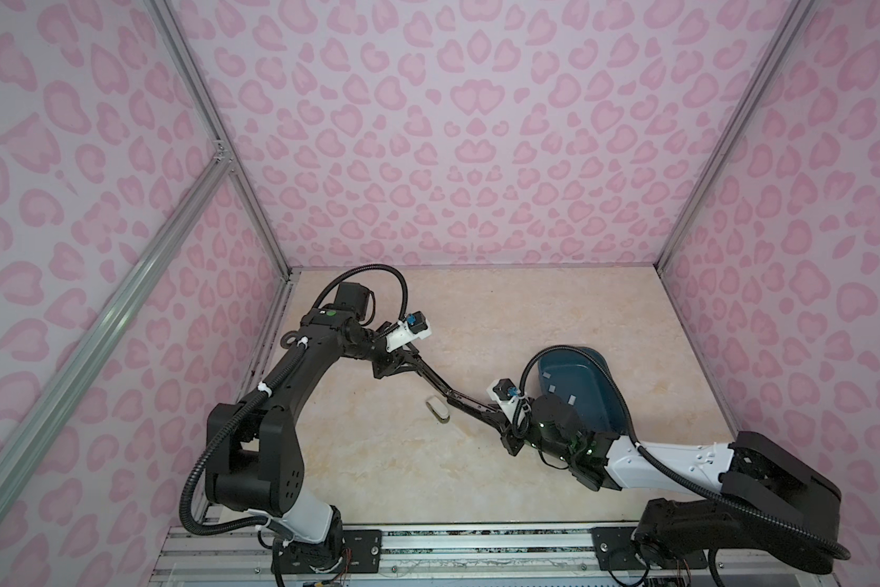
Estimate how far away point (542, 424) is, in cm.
64.8
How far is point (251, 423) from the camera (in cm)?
47.5
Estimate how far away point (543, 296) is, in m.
1.166
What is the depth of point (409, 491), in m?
0.824
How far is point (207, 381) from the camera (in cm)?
90.7
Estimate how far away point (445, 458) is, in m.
0.867
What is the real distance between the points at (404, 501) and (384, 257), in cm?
70.9
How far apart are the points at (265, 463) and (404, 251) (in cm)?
85.8
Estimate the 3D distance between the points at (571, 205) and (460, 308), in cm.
42.5
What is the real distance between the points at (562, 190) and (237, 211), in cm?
86.2
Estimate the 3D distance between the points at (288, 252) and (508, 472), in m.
0.896
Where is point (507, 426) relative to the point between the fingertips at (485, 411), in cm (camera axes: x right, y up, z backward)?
3.4, -0.4, 8.8
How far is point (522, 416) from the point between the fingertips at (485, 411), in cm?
10.3
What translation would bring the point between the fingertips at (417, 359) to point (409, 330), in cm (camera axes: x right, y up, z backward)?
-0.5, 7.0, 10.9
